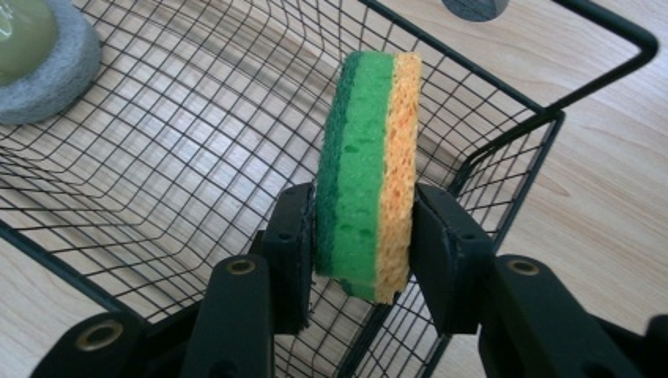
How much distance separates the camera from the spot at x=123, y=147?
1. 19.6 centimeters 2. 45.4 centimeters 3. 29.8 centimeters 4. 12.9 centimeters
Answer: 1
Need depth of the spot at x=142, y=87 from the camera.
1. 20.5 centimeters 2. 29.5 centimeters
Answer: 1
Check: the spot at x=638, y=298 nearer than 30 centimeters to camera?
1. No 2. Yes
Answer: 2
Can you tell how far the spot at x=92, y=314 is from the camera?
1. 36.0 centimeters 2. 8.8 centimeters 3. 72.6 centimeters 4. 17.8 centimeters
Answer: 4
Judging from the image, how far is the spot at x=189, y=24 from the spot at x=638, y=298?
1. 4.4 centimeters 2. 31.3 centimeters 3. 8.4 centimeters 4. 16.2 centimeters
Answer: 2
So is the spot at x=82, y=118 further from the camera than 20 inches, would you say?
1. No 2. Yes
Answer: 1
